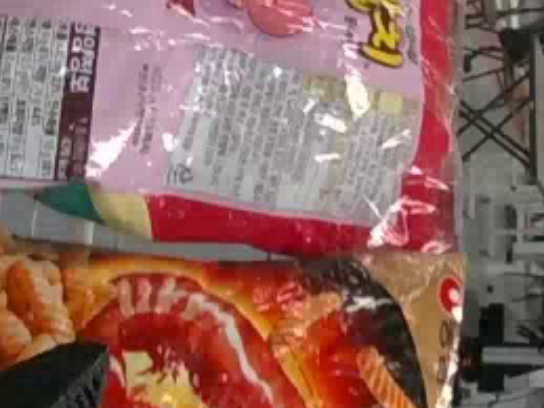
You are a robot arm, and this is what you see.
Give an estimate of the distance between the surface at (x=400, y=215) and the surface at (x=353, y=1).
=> 0.092m
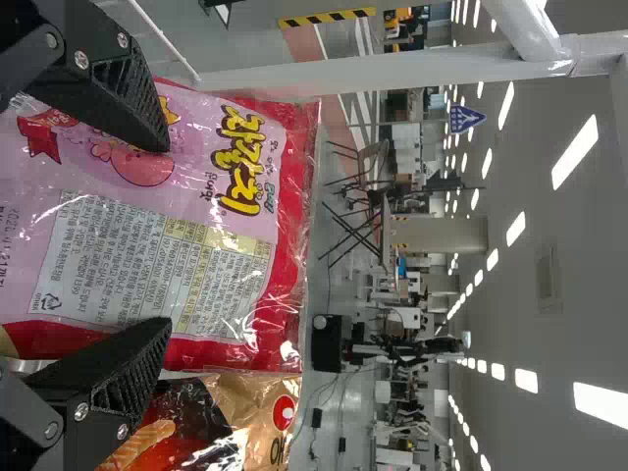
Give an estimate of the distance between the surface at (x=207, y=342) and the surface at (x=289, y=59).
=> 3.711m
